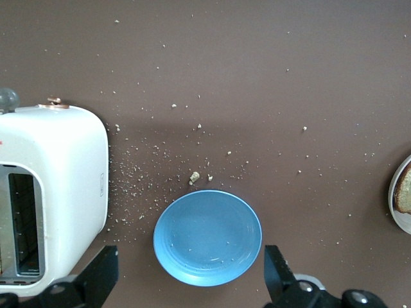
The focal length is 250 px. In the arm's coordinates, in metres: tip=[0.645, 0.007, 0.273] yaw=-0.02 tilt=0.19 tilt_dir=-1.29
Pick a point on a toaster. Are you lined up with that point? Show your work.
Toaster: at (51, 193)
Spot straight below the gripper: (192, 150)
Offset right in the picture ≈ -0.152 m
Offset up in the picture ≈ -0.001 m
Picture right, in the arm's axes = (cos(yaw), sin(yaw)) = (cos(-0.02), sin(-0.02)) = (1.000, -0.020)
Picture up, in the arm's axes = (-sin(yaw), cos(yaw)) = (0.020, 1.000)
Move = offset right × picture right + offset up × picture up = -0.152 × (1.000, -0.020) + (-0.001) × (0.020, 1.000) = (-0.152, 0.002) m
Goal = tip + move = (0.645, 0.007) + (-0.152, 0.002) = (0.493, 0.009) m
Length of the move = √((-0.152)² + 0.002²) = 0.152 m
Lined up (within 0.02 m)? 0.152 ≥ 0.02, so no
